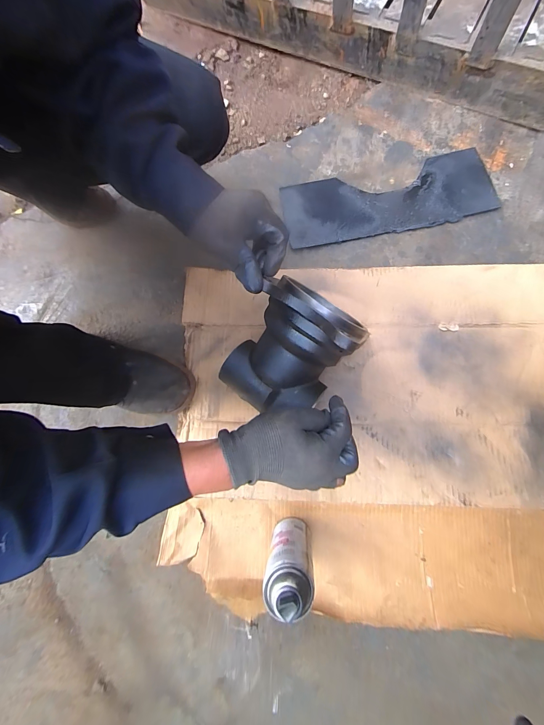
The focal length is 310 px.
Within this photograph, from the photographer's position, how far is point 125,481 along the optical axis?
288 millimetres

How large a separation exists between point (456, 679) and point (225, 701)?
332 millimetres

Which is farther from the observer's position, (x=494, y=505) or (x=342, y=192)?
(x=342, y=192)

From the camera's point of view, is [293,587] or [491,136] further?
[491,136]

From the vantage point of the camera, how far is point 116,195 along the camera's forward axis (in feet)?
2.099

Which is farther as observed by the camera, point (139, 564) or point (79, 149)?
point (139, 564)

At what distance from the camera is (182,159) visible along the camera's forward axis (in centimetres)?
29.1

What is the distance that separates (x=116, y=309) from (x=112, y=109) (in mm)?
390

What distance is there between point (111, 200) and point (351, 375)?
0.622 metres

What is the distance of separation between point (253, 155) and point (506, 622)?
2.940 ft

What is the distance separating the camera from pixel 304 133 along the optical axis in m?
0.598

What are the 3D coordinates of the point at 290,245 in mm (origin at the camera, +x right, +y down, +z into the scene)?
(38, -229, 558)

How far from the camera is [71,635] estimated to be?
0.536 metres

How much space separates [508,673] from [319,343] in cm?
53.7

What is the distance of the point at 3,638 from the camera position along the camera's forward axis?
54.6 cm

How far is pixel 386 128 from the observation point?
1.876 feet

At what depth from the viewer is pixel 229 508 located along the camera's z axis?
20.21 inches

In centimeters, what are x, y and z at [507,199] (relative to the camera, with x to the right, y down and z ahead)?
(45.2, -31.6, 52.6)

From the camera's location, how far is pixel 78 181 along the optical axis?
449mm

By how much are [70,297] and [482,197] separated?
0.819 meters

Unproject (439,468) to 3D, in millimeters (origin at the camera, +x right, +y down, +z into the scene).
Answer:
(265, 160, 482)
